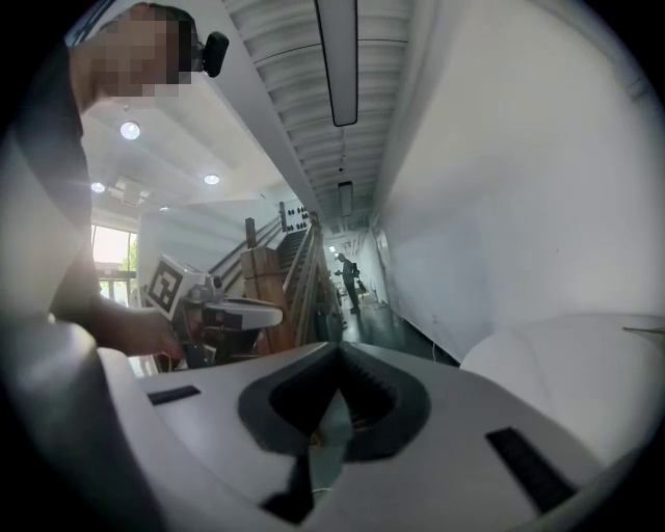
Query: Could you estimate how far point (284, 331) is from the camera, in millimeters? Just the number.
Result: 760
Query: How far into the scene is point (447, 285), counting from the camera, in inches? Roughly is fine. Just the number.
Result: 47
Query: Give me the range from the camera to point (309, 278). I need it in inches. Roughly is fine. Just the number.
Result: 74
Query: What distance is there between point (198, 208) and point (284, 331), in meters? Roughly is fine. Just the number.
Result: 2.40
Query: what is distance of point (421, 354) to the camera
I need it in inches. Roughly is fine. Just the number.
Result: 60
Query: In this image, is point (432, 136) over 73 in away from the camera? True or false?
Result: false
